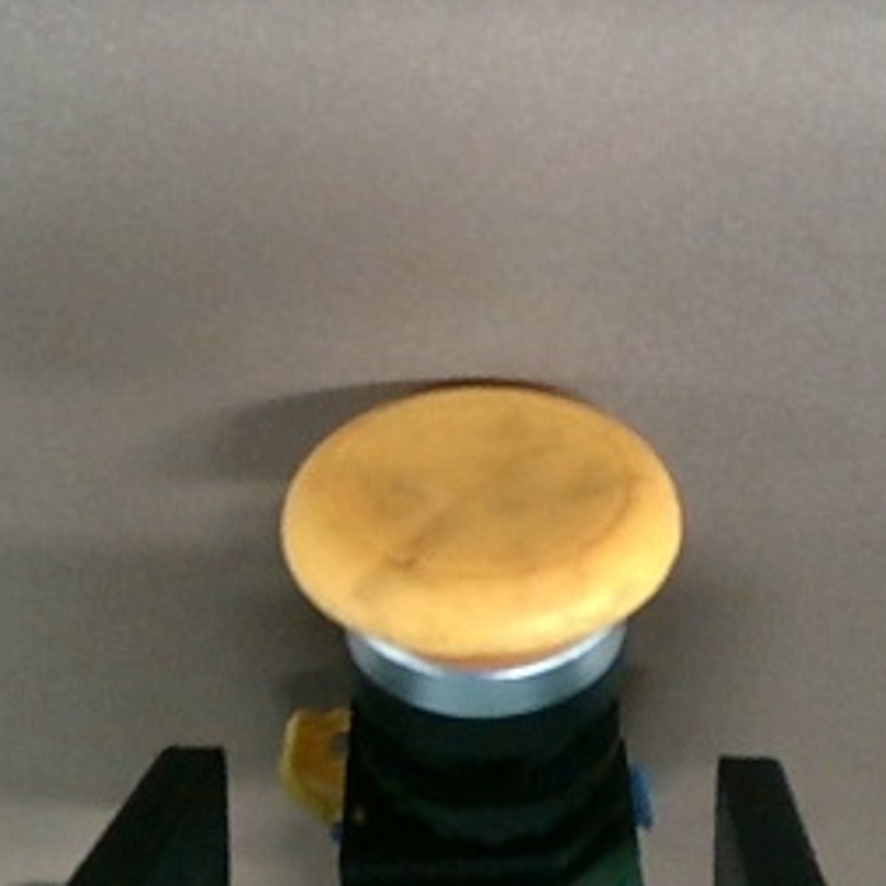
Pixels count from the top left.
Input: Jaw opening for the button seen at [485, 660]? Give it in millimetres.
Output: 39
